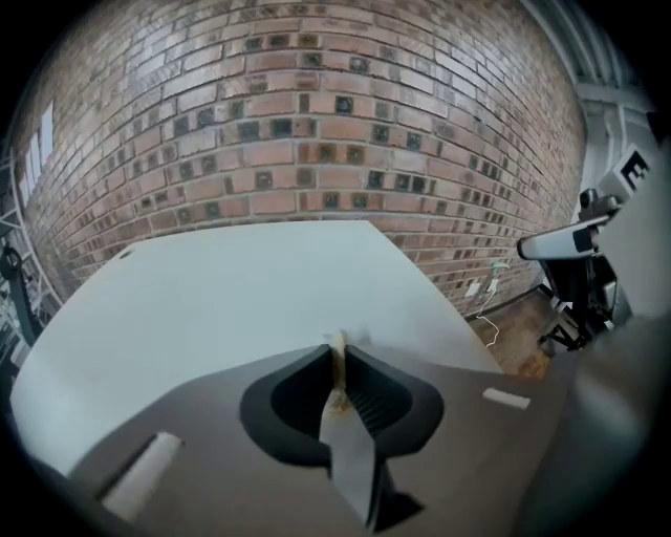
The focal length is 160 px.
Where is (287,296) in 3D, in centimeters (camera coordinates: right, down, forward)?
(-5.5, 3.3, 17.5)

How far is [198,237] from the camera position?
1.037 ft

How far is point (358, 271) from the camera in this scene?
0.722ft

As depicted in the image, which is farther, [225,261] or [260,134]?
[260,134]

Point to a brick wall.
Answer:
(316, 116)

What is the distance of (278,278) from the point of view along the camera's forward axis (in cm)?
20.1

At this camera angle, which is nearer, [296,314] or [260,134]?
[296,314]

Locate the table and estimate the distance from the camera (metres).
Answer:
[232,305], 0.157 metres

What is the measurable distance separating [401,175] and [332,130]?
0.705 ft

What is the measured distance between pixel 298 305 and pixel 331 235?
0.650 feet

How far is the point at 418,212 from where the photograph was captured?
45.3cm

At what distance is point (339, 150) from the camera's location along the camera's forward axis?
0.331m

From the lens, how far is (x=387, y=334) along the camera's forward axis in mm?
136

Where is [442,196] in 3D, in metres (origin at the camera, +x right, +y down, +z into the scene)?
(0.349, -0.233, 0.432)

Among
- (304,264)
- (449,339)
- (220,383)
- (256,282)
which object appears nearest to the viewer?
(220,383)

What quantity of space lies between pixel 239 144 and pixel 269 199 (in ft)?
0.515

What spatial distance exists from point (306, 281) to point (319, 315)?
0.057 metres

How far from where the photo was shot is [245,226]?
369 mm

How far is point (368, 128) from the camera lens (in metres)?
0.308
